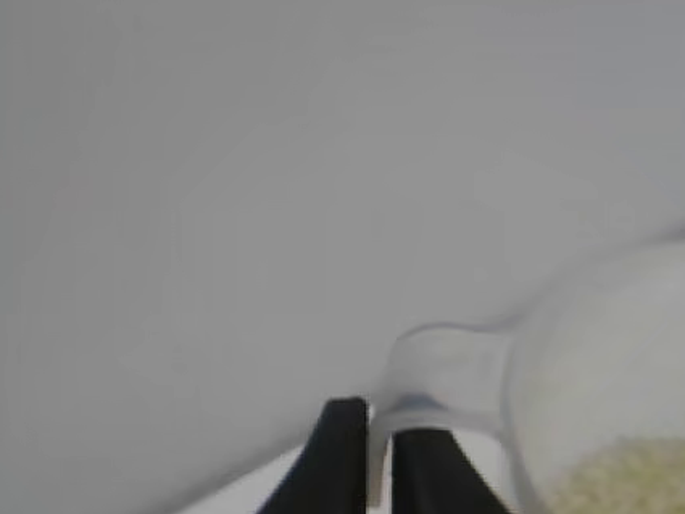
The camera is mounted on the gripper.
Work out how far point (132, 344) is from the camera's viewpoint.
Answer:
It's roughly 37.6 cm from the lens.
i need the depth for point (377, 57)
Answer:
Point (377, 57) sits about 37.5 cm away.
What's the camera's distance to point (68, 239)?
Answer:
I'd estimate 34.8 cm.
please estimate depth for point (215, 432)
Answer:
Point (215, 432) sits about 41.2 cm away.
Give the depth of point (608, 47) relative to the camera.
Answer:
42.2 cm, roughly.
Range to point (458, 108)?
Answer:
About 40.2 cm from the camera.
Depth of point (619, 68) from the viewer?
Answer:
Somewhere near 43.0 cm.
